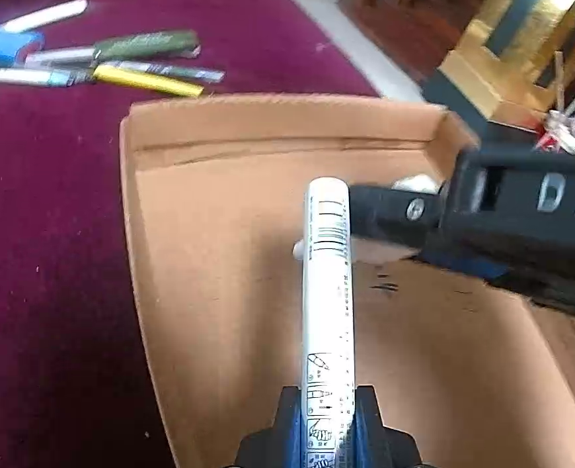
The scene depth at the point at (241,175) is 21.8 cm.
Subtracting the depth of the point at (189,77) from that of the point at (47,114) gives -5.0 cm.
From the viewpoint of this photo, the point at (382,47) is 237.3 cm away.
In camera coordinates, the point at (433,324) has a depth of 18.4 cm.
